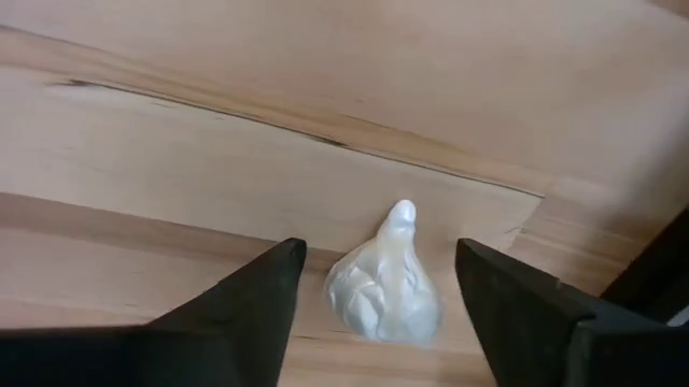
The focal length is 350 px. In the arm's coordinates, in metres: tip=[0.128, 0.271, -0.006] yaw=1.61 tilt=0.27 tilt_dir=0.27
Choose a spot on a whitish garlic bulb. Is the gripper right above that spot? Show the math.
Whitish garlic bulb: at (384, 285)
Going straight down, the gripper lands at: (386, 254)
Error right in the image ≈ -0.005 m
Error up in the image ≈ 0.010 m (as if seen from straight overhead; perspective puts the point's pixel below the landing spot)
Image right, in the arm's axes = (cos(yaw), sin(yaw)) = (cos(1.61), sin(1.61)) = (-0.039, 0.999)
Image up, in the arm's axes = (-sin(yaw), cos(yaw)) = (-0.999, -0.039)
Move = error right * image right + error up * image up = -0.005 * (-0.039, 0.999) + 0.010 * (-0.999, -0.039) = (-0.010, -0.005) m
Target = tip + move = (0.128, 0.271) + (-0.010, -0.005) = (0.118, 0.266) m
Distance to move = sqrt((-0.010)^2 + (-0.005)^2) = 0.011 m
Lined up (within 0.02 m)? 0.011 < 0.02, so yes
